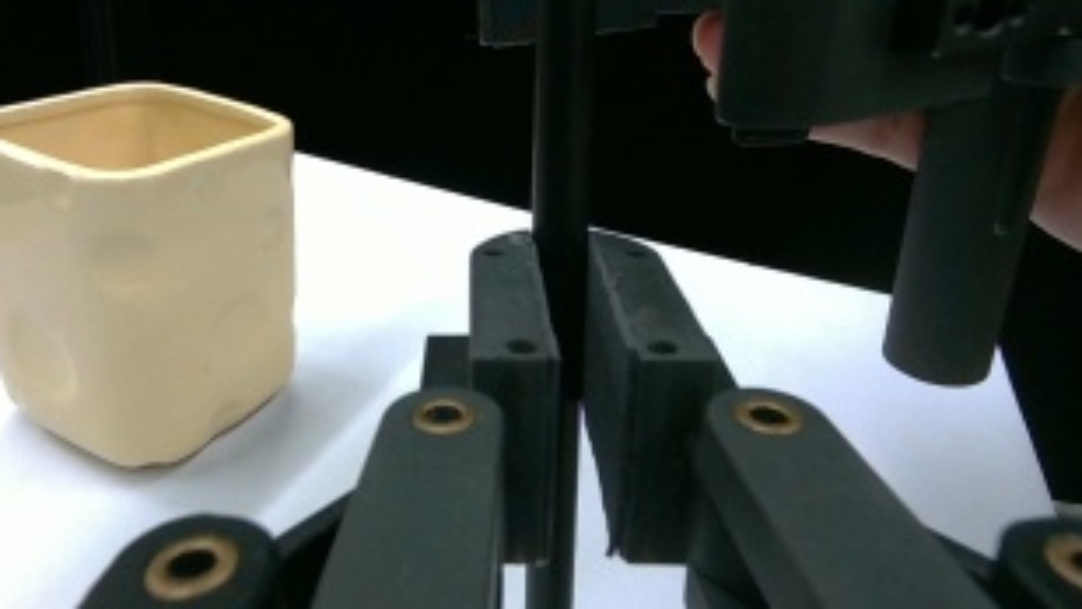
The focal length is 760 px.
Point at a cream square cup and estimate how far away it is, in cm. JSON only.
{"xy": [124, 176], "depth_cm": 20.7}
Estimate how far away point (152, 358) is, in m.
0.233
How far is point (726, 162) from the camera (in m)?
0.958
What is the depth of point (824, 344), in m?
0.377
